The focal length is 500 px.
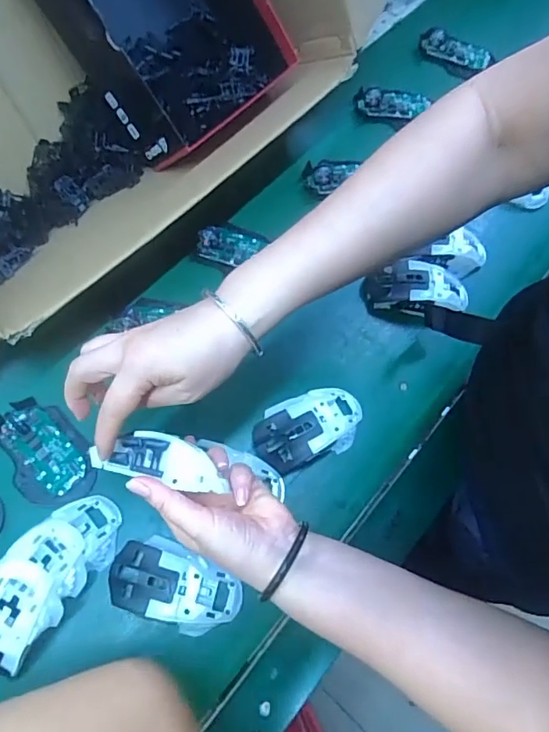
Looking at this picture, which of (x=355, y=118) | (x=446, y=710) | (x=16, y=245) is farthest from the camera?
(x=355, y=118)

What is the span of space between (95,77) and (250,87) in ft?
0.552

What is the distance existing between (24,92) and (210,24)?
0.229 m

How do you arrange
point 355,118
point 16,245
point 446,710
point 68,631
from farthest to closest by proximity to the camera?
point 355,118
point 16,245
point 68,631
point 446,710

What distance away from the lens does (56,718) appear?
0.282 m

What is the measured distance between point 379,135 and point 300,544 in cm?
57.1

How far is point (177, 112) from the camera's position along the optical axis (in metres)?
0.528

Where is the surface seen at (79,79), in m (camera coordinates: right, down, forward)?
(-0.228, -0.332, 0.552)

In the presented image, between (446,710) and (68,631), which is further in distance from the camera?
(68,631)

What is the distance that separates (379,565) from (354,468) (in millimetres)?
168

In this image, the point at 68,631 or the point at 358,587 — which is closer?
the point at 358,587

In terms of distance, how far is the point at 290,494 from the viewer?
503mm

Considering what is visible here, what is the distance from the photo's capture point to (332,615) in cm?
33.2

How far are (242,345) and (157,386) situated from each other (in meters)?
0.062

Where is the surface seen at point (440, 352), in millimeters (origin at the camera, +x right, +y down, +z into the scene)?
(178, -16, 571)

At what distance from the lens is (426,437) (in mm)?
539

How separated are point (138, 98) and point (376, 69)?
1.252ft

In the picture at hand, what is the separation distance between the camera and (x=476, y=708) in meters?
0.302

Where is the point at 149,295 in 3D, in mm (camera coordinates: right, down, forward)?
(-145, -80, 556)

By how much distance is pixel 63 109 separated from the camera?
0.555m

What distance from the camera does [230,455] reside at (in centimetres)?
48.2

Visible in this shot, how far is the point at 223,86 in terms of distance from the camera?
1.804ft

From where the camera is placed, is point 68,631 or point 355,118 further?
point 355,118
